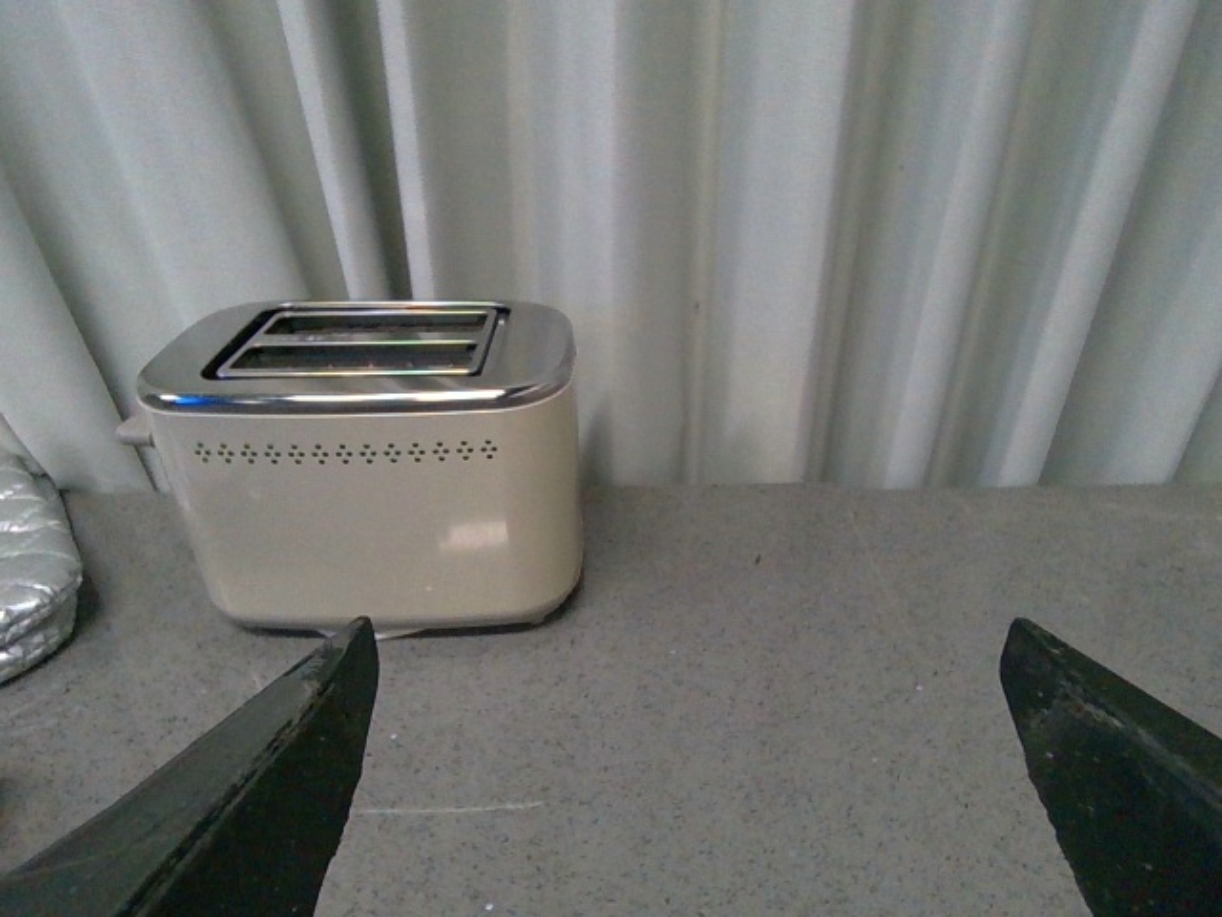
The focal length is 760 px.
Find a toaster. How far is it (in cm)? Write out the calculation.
Location: (373, 486)
Endpoints: (165, 469), (577, 469)
Size in pixels = 577 - 165 = 412 px
Real size: about 23.9 cm
Distance from the camera = focal length * real size / size in pixels = 760 * 23.9 / 412 = 44.1 cm
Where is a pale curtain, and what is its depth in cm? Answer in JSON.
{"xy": [862, 230], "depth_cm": 60.2}
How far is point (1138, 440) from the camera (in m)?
0.674
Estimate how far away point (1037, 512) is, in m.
0.636
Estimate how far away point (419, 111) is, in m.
0.535
